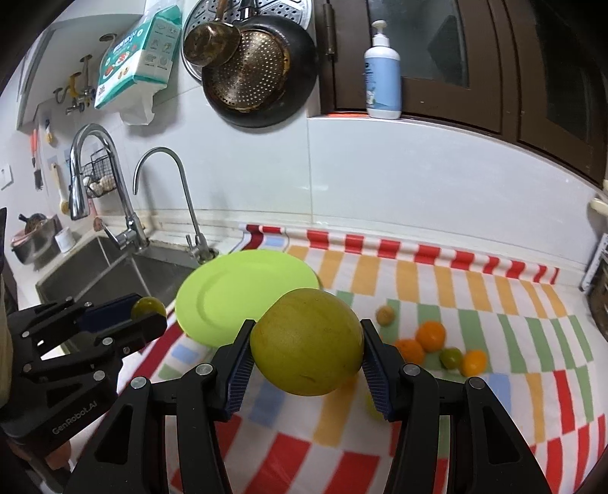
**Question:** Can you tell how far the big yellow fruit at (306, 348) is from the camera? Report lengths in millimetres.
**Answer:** 83 millimetres

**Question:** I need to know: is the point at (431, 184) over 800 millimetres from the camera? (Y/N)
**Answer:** N

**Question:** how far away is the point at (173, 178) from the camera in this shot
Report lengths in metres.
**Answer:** 0.504 metres

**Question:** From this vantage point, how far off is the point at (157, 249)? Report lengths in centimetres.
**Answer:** 53.8 centimetres

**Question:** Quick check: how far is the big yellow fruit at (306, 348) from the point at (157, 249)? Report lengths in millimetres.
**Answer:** 610 millimetres

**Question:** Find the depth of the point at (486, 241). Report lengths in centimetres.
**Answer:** 35.2 centimetres

